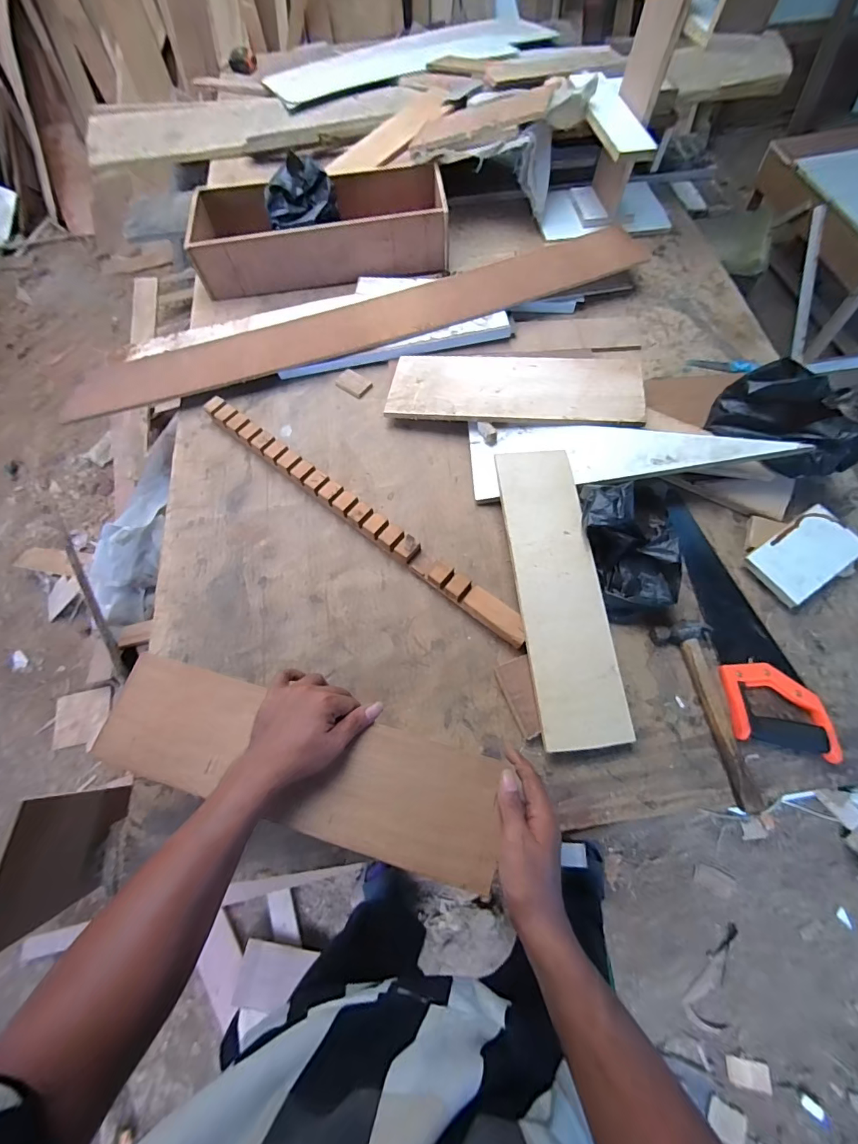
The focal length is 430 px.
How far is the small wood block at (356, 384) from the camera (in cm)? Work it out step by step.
Opposite edges: (339, 374), (368, 392)
Actual span ≈ 6.9 cm
Apparent span = √((368 - 339)² + (392 - 374)²) = 34 px
Distance from the camera = focal length · actual span / apparent span = 430 · 6.9 / 34 = 87.3 cm
